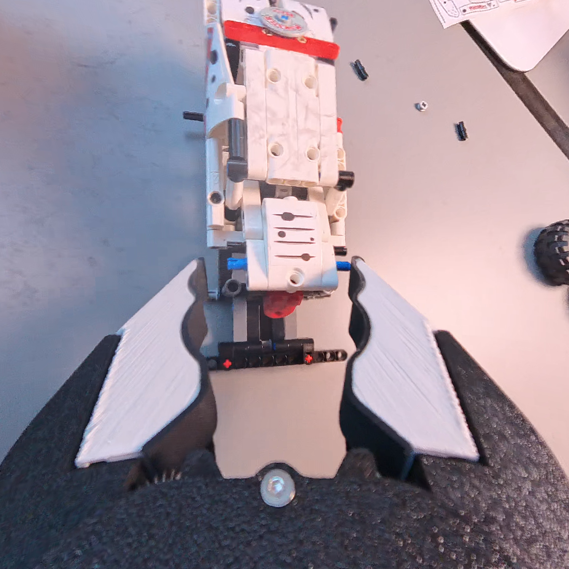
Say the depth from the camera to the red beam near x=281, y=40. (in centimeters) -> 14.0 cm
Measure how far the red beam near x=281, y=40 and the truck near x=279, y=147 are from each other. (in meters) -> 0.052 m
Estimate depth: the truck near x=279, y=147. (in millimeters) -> 132 mm
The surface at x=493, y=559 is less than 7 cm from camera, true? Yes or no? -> yes
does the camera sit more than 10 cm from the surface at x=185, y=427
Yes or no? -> no
